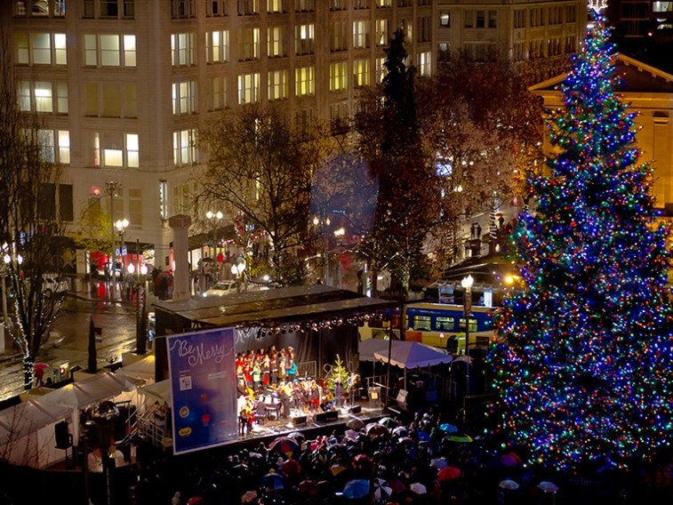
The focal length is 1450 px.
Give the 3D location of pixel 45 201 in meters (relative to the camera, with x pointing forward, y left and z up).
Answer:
(54.95, 10.94, 1.92)

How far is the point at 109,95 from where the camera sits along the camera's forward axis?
79.3m

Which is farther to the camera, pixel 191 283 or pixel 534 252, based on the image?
pixel 191 283

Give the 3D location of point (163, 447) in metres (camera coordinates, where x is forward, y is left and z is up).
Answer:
(41.06, 4.89, -5.50)

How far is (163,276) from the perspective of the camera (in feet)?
223

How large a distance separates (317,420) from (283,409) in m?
1.11

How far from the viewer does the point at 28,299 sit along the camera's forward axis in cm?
4943

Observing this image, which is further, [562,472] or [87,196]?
[87,196]

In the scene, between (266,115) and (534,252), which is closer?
(534,252)

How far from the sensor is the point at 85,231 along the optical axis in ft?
244

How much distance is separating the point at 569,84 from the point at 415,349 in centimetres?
1341

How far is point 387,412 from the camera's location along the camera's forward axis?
147 feet

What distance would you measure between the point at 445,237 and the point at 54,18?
974 inches

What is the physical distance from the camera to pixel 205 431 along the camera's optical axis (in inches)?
1580

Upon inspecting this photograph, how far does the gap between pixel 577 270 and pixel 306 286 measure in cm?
1377

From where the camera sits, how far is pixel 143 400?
43431 millimetres

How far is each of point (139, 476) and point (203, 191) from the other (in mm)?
43003

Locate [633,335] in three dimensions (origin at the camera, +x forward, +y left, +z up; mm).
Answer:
(38107, -7852, -2199)

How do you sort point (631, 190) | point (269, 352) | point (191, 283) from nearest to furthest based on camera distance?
point (631, 190)
point (269, 352)
point (191, 283)

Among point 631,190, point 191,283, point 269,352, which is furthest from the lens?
point 191,283

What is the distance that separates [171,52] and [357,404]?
38.3 metres

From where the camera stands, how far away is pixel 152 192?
78053 millimetres

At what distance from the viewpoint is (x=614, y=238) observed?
37.7 m
